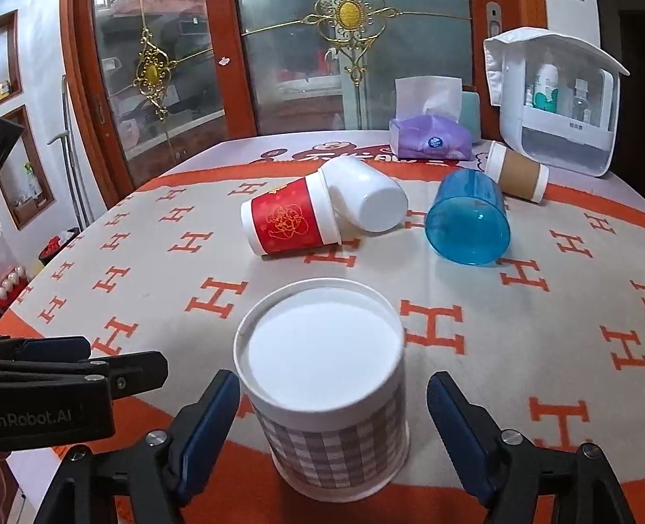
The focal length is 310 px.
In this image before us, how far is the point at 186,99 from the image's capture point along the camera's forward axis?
990 mm

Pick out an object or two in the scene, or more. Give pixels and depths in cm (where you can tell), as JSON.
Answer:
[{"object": "grey-checked paper cup", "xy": [330, 396], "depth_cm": 8.1}, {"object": "white storage box", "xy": [562, 104]}, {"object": "red paper cup", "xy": [290, 221], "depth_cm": 25.4}, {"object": "blue plastic cup", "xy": [468, 223], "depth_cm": 24.4}, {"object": "purple tissue pack", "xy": [431, 141], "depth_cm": 47.9}, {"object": "brown paper cup", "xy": [515, 171], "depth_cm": 32.6}]

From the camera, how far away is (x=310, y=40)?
0.670 metres

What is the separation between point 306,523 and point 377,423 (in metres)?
0.076

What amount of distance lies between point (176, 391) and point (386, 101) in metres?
0.820

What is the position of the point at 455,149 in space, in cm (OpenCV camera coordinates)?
(23.2, -20.6, 47.9)

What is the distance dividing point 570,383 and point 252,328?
0.198m

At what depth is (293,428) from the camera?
3.31 inches

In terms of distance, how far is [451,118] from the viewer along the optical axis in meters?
0.487

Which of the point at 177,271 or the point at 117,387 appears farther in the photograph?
the point at 177,271

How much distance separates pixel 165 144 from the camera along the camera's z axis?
4.116 ft

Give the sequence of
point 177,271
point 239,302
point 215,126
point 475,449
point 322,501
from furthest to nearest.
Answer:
point 215,126 → point 177,271 → point 239,302 → point 322,501 → point 475,449

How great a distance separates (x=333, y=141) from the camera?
25.94 inches

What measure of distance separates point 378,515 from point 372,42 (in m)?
0.885

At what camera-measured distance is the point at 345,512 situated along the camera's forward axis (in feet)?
0.349

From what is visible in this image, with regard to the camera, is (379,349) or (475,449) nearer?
(475,449)

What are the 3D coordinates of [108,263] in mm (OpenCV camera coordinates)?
(-291, -7, 340)

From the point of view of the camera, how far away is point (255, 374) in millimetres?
89
